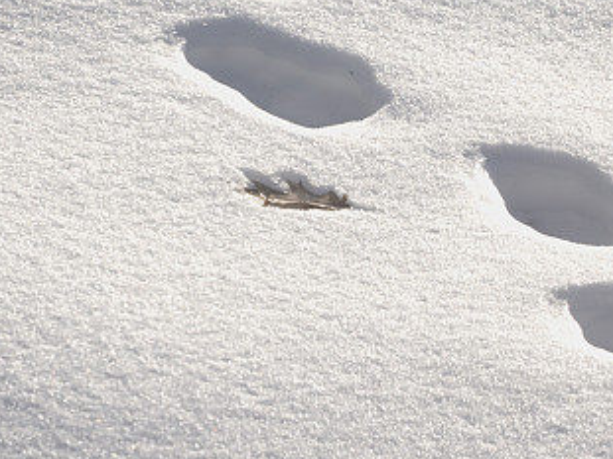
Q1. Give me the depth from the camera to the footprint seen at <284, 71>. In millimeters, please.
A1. 1238 mm

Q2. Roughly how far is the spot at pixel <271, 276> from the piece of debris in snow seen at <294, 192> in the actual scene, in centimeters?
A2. 5.9 cm

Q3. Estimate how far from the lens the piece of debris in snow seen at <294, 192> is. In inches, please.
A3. 45.9 in

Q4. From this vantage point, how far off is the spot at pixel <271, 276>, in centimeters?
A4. 112.2 cm

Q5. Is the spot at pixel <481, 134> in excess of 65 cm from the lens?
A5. yes

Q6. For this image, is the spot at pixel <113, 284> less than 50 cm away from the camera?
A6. no

